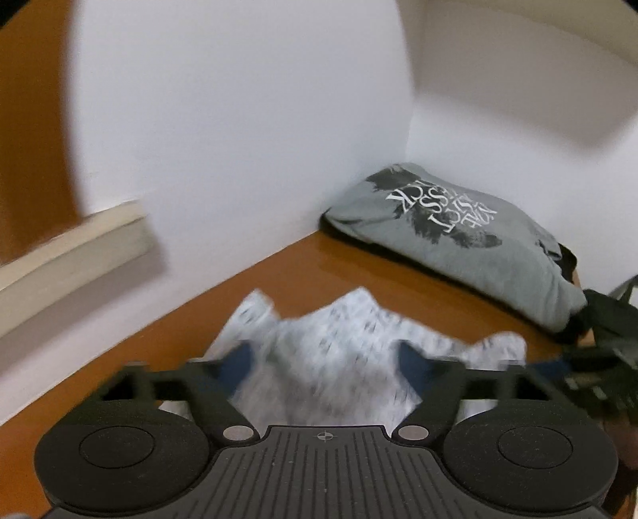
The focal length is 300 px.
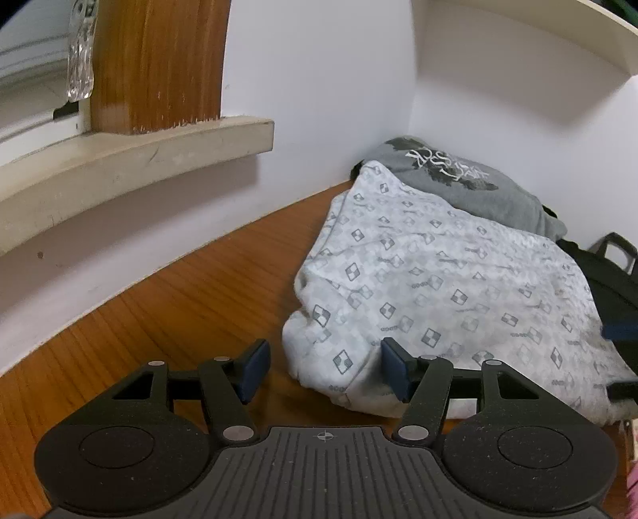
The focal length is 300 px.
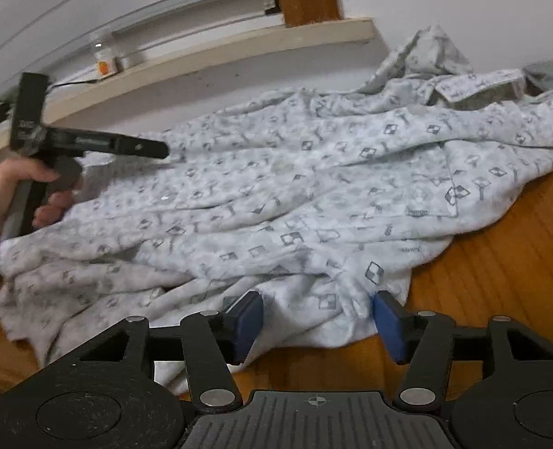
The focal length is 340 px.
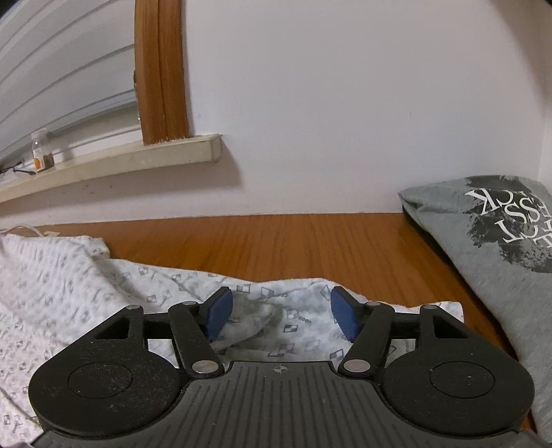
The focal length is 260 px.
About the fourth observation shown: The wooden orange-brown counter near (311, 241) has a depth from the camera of 11.3 inches.
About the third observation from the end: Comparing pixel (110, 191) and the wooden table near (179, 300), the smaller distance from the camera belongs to pixel (110, 191).
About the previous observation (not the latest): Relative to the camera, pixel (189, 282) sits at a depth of 7.1 inches.
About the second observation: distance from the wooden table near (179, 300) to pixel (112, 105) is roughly 6.1 inches
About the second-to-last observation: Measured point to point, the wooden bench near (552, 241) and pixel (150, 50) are 24.8 inches apart.
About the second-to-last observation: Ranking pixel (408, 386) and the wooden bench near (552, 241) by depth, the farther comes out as the wooden bench near (552, 241).
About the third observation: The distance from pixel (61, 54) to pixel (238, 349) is 26.4 inches.
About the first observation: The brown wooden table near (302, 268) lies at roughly 13.1 inches from the camera.
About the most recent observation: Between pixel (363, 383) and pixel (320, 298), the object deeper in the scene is pixel (320, 298).
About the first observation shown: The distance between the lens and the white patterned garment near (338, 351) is 8.7 inches.
